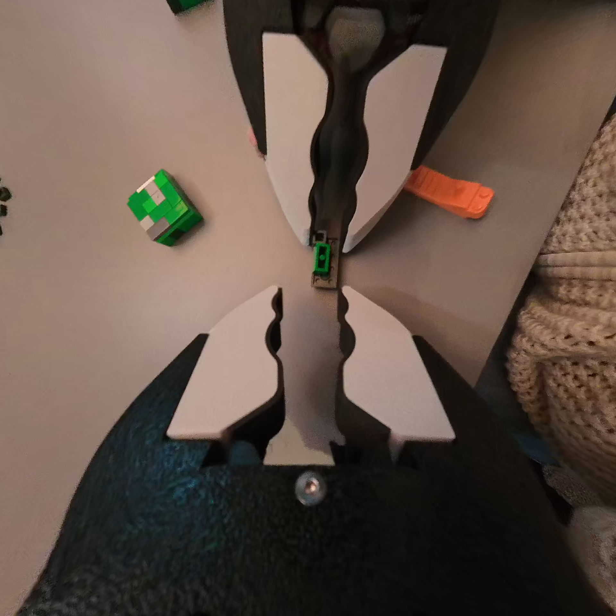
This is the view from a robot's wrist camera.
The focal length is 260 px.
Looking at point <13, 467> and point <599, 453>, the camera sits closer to point <599, 453>.
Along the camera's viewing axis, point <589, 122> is 150mm out.
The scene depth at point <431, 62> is 95mm.
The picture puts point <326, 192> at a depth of 170mm.
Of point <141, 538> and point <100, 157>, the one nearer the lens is point <141, 538>.
